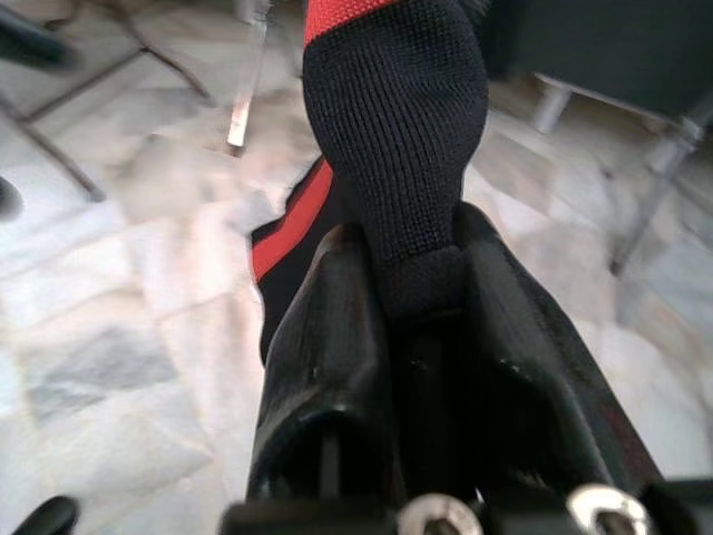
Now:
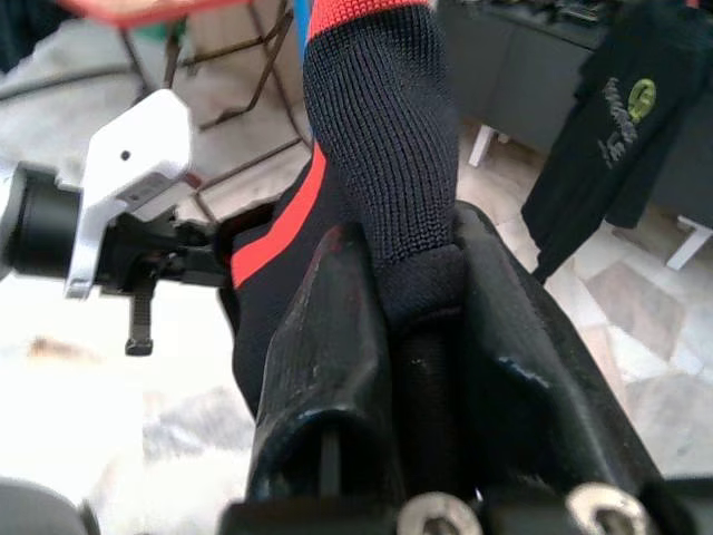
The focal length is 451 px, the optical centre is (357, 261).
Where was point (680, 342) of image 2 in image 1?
[554, 196]
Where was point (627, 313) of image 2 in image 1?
[508, 179]
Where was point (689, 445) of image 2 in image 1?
[570, 281]
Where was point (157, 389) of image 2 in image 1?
[34, 349]
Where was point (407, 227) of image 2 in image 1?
moved
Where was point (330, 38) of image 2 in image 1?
on the gripper
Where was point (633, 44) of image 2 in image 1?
out of view
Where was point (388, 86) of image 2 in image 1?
moved
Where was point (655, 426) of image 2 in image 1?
[542, 272]
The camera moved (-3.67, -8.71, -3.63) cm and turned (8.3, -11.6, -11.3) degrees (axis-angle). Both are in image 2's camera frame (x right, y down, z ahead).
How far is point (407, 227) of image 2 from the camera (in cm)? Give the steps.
Match in image 1: it moved, so can't triangulate
Depth ≈ 6.9 cm
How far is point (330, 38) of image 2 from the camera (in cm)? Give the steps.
Match in image 1: it moves with the camera, so can't triangulate
Depth ≈ 7.9 cm
